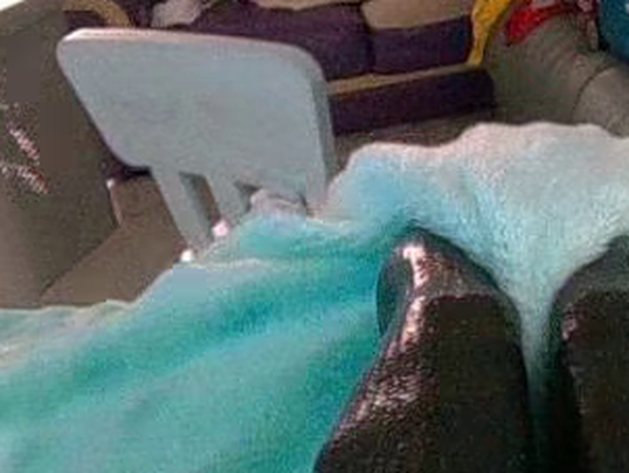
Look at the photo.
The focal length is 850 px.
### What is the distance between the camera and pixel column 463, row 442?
The estimated depth of pixel column 463, row 442 from the camera is 62 millimeters.

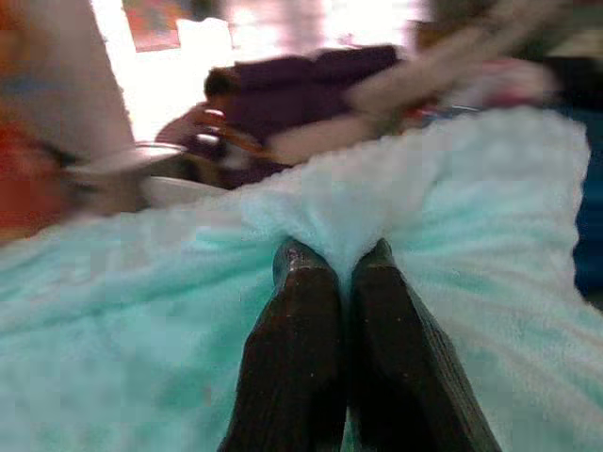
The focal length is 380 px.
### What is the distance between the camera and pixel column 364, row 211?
The estimated depth of pixel column 364, row 211 from the camera is 102 millimeters.

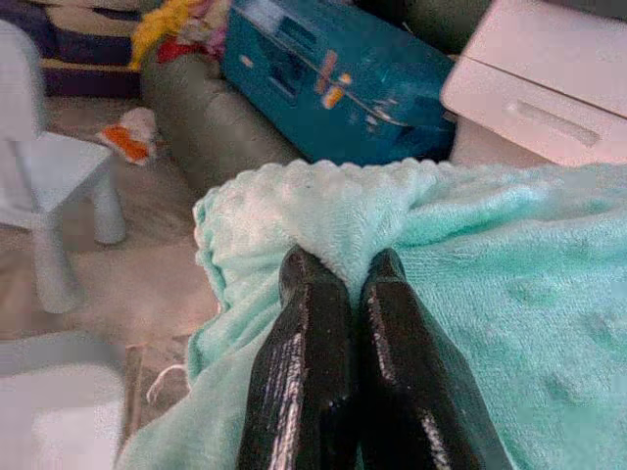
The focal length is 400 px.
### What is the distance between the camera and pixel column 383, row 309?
The estimated depth of pixel column 383, row 309 from the camera is 69 millimeters.

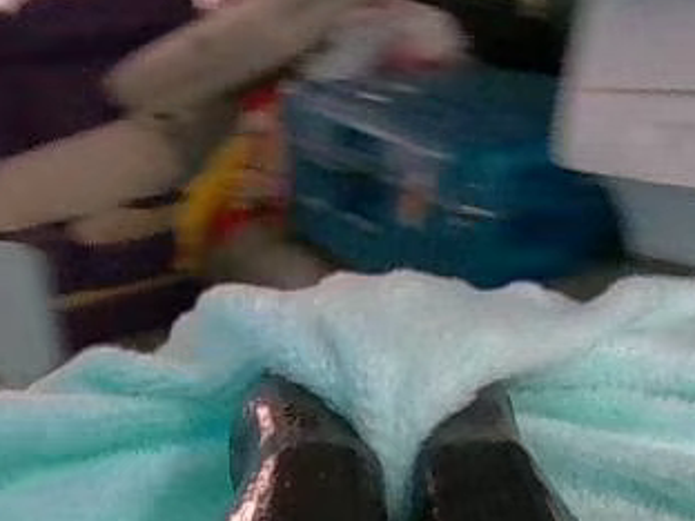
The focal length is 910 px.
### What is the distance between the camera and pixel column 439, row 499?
The estimated depth of pixel column 439, row 499 from the camera is 71 millimeters.

